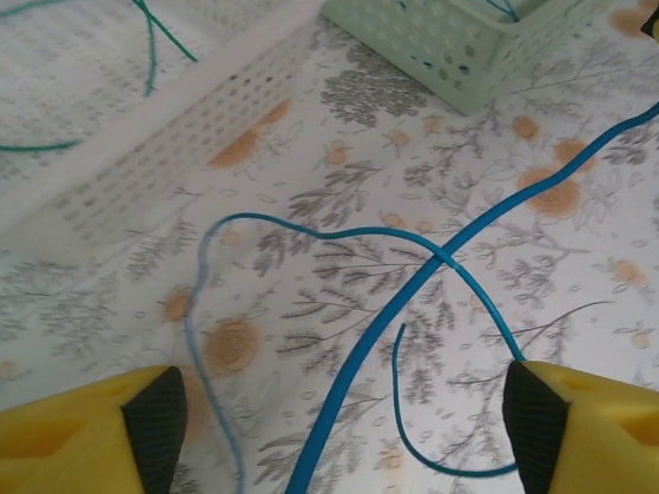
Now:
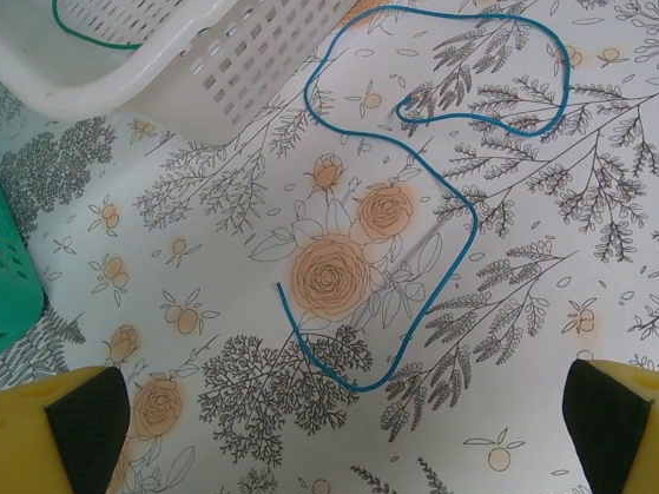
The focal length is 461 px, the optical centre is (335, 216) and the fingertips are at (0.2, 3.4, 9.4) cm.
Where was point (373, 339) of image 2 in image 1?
[204, 478]
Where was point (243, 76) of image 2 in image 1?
[107, 208]
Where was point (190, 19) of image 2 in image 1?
[65, 175]
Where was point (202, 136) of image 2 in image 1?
[54, 257]
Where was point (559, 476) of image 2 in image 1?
out of view
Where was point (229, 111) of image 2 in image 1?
[87, 237]
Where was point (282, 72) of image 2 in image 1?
[148, 202]
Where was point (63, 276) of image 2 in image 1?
out of view
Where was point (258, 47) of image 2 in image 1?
[128, 185]
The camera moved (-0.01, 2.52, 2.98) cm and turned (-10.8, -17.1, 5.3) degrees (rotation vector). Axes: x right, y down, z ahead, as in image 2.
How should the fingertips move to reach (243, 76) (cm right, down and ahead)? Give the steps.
Match in image 1: (107, 208)
Lens distortion: small
Corrected for the turn = (107, 208) rotated by (10.8, 17.1, -5.3) degrees = (254, 138)
Disparity in y = 138 - 76 = 62 px
Pixels from centre = 138 - 216 = -78 px
Depth = (focal length * move down - pixels from centre * move ahead) / disparity = (461 * 2.52 - (-78) * 2.98) / 62 = (1161.72 - (-232.44)) / 62 = 1394.16 / 62 = 22.5 cm
Right of the camera = (x - centre x) * depth / focal length = (243 - 335) * 22.5 / 461 = -4.5 cm
Down from the camera = (y - centre y) * depth / focal length = (76 - 216) * 22.5 / 461 = -6.8 cm
Offset = (right, down, depth) - fingertips = (-4.5, -6.8, 22.5) - (0.2, 3.4, 9.4) = (-4.7, -10.2, 13.1) cm
Between the fingers? no
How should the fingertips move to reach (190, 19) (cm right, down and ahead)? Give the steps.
Match in image 1: (65, 175)
Lens distortion: small
Corrected for the turn = (65, 175) rotated by (10.8, 17.1, -5.3) degrees = (216, 112)
Disparity in y = 112 - 19 = 93 px
Pixels from centre = 112 - 216 = -104 px
Depth = (focal length * move down - pixels from centre * move ahead) / disparity = (461 * 2.52 - (-104) * 2.98) / 93 = (1161.72 - (-309.92)) / 93 = 1471.64 / 93 = 15.8 cm
Right of the camera = (x - centre x) * depth / focal length = (190 - 335) * 15.8 / 461 = -5.0 cm
Down from the camera = (y - centre y) * depth / focal length = (19 - 216) * 15.8 / 461 = -6.8 cm
Offset = (right, down, depth) - fingertips = (-5.0, -6.8, 15.8) - (0.2, 3.4, 9.4) = (-5.2, -10.2, 6.4) cm
Between the fingers? no
